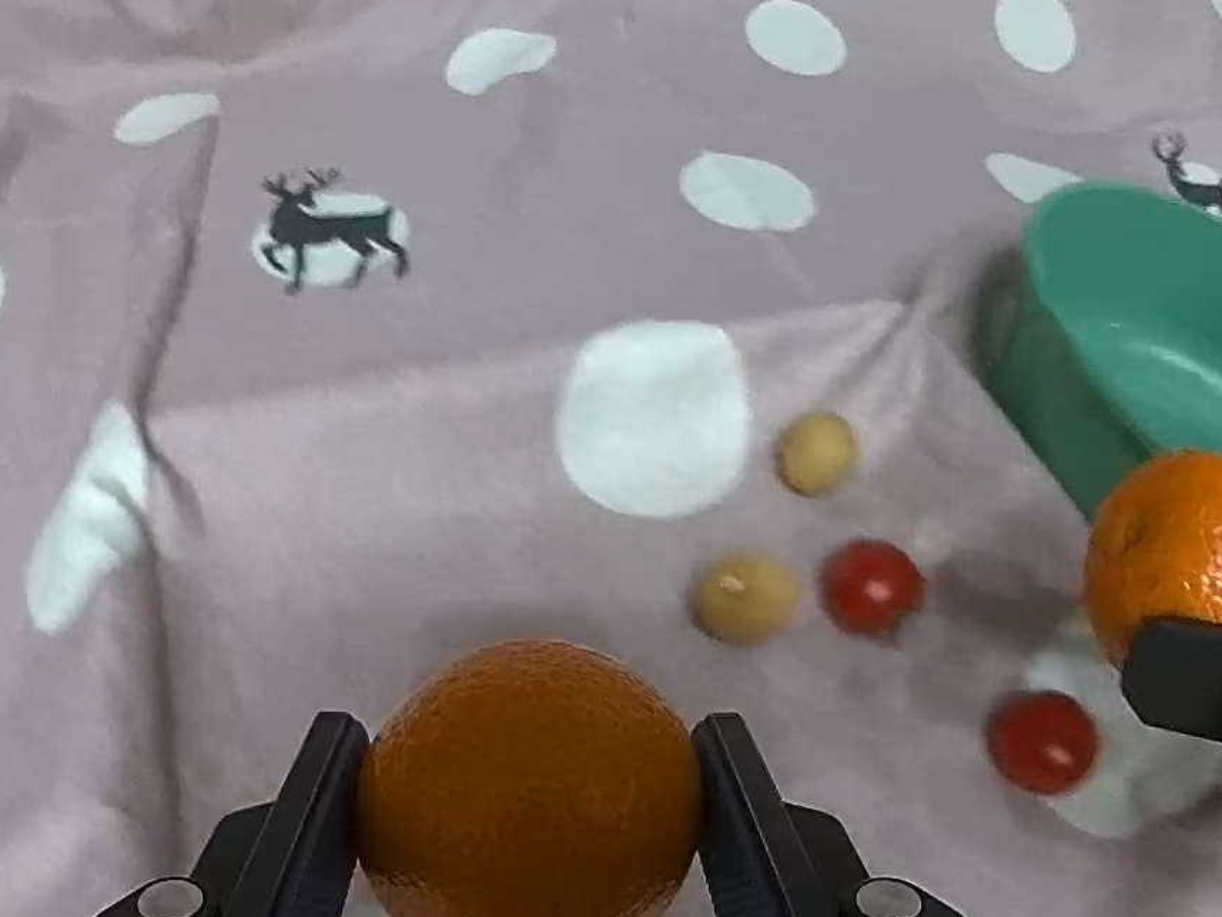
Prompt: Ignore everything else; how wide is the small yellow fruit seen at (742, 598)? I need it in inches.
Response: 1.2 inches wide.

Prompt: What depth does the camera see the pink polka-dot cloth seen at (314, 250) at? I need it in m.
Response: Roughly 0.355 meters from the viewpoint.

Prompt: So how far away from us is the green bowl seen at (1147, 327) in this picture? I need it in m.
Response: It's 0.320 meters away.

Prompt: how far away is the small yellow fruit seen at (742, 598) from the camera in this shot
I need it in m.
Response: Estimated at 0.230 meters.

